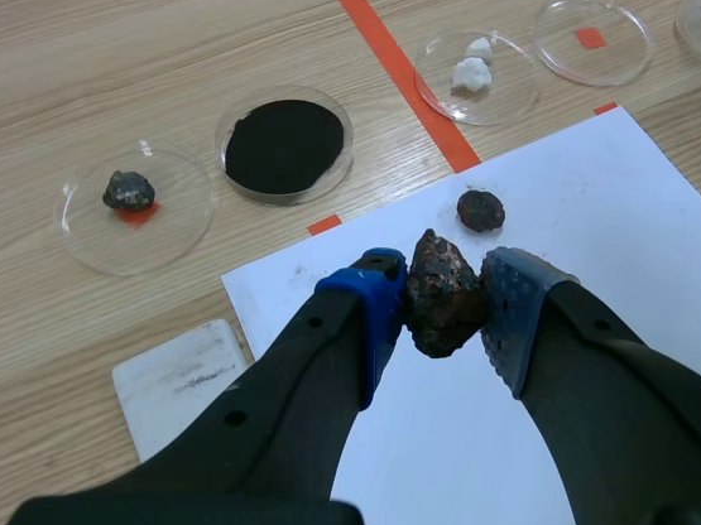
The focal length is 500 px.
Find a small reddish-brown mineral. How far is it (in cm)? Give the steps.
Position in the image: (449, 306)
Edge pixels: (407, 314), (471, 269)
Size in pixels = √((471 − 407)² + (314 − 269)²) = 78 px
True size ≈ 2.1 cm
Distance from the camera = focal length × true size / size in pixels = 500 × 2.1 / 78 = 13.5 cm
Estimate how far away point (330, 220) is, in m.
0.302
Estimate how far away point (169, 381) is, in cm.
24.6
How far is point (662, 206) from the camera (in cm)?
31.5
